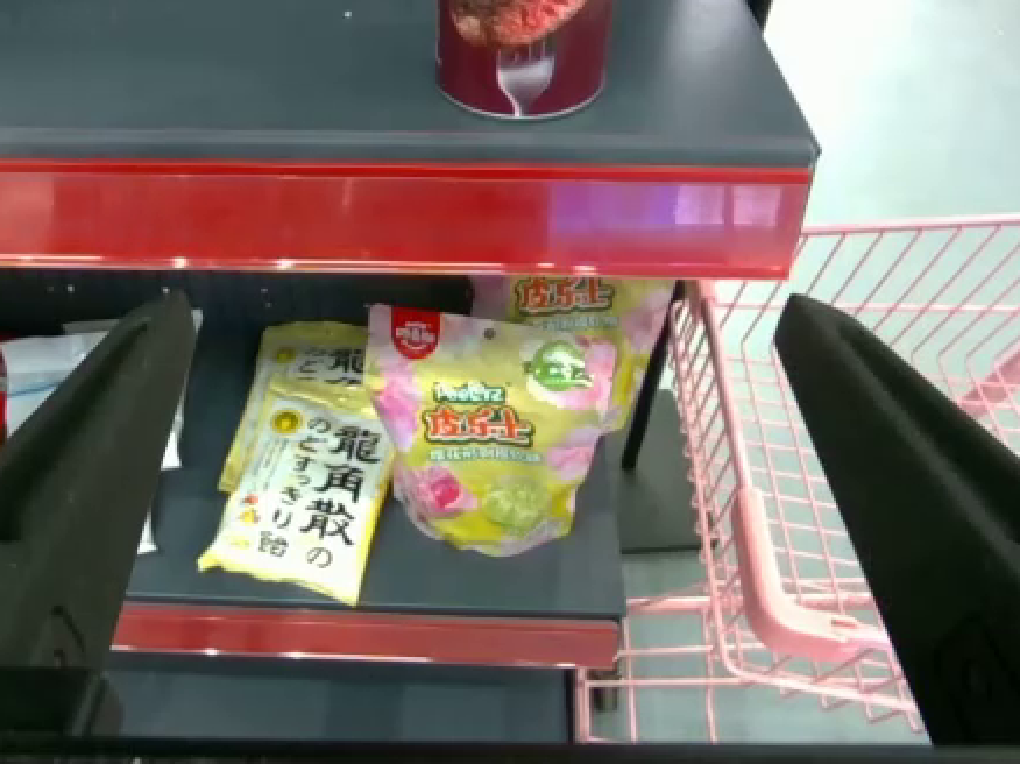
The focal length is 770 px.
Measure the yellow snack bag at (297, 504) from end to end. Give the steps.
Real size ≈ 17.8 cm
Edges: (278, 582), (328, 386)
Apparent size = √((328 - 278)² + (582 - 386)²) = 202 px
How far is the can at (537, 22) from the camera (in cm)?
26.3
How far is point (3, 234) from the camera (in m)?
0.288
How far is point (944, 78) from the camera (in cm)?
210.5
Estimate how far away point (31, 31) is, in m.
0.346
